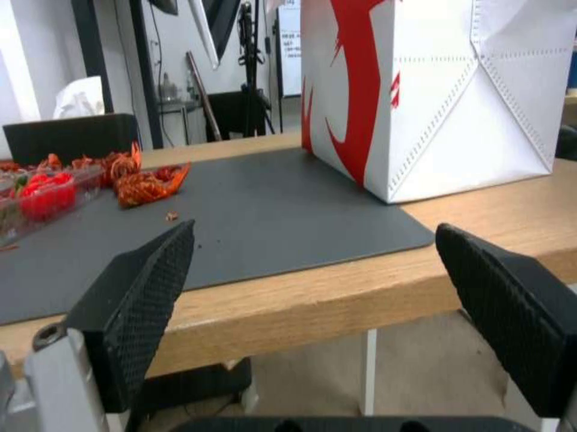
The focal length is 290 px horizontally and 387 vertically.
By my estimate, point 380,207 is 10.7 inches from the camera.
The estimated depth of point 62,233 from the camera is 11.6 inches.
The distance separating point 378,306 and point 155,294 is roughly 5.1 inches.
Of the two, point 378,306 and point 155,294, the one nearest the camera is point 155,294.
